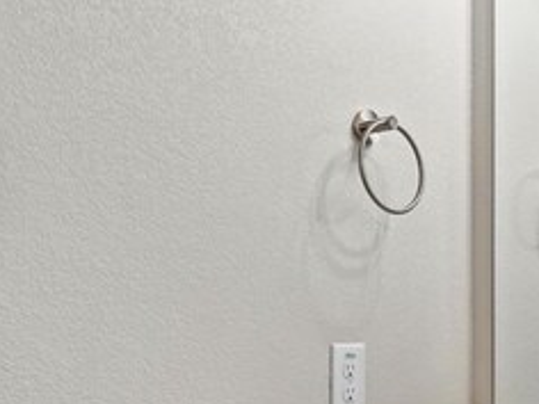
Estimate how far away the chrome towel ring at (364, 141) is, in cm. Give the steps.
Edge pixels: (372, 109), (392, 216)
Actual span ≈ 16.2 cm
Span in pixels = √((392 - 372)² + (216 - 109)²) = 109 px
Focal length ≈ 1070 px
Distance = focal length × actual span / span in pixels = 1070 × 16.2 / 109 = 159.0 cm
